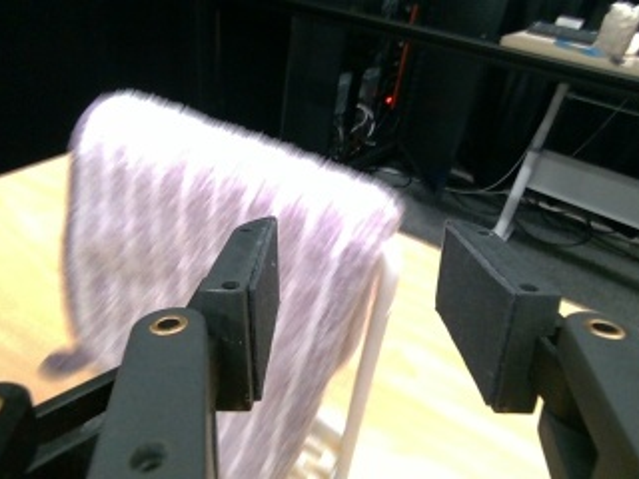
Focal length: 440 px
1. Find the towel and give the pixel.
(190, 248)
2. If I'm looking through this camera, how far away is the spot at pixel (532, 332)?
0.074 meters
